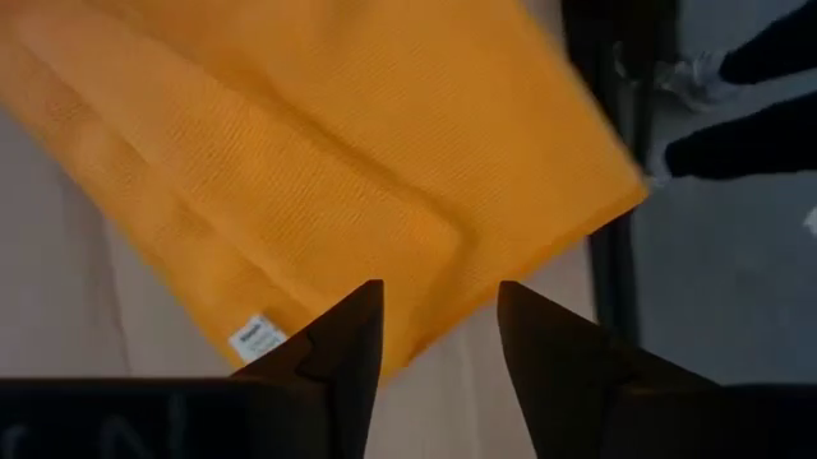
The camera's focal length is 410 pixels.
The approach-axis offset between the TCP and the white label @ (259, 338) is 0.045m.
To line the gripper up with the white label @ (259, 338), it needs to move 0.071m to the left.
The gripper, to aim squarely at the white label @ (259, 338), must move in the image down.
